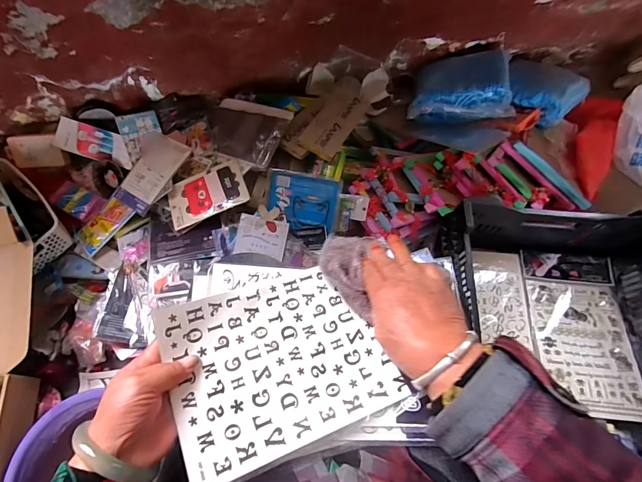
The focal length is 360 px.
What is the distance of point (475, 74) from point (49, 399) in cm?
123.2

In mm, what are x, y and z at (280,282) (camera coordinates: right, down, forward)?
(-47, 46, 401)

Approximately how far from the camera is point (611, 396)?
30.71 inches

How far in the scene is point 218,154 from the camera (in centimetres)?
85.7

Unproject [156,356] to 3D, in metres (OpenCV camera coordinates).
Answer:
(-0.152, 0.106, 0.318)

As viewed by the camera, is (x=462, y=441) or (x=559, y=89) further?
(x=559, y=89)

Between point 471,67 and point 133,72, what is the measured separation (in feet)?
2.80

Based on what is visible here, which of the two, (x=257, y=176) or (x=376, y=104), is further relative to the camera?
(x=376, y=104)

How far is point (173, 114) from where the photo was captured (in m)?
0.89

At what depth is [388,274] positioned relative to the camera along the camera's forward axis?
0.37m

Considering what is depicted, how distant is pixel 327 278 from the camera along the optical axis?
41.3 centimetres

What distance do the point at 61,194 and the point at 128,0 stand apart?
0.49 m

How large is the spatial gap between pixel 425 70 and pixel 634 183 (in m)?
0.61

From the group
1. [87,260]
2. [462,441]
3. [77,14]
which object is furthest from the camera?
[87,260]

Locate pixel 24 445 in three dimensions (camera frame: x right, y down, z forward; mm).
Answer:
(-520, 358, 583)

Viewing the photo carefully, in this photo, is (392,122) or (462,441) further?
(392,122)

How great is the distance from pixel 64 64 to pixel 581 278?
1.27m

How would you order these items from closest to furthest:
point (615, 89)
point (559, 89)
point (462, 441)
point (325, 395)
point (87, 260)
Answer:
point (462, 441)
point (325, 395)
point (87, 260)
point (559, 89)
point (615, 89)

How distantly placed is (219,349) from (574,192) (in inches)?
36.08

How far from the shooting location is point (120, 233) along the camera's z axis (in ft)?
2.61

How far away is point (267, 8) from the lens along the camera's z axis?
77.4cm

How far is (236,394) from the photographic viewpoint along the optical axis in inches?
13.15

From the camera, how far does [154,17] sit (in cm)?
72.6
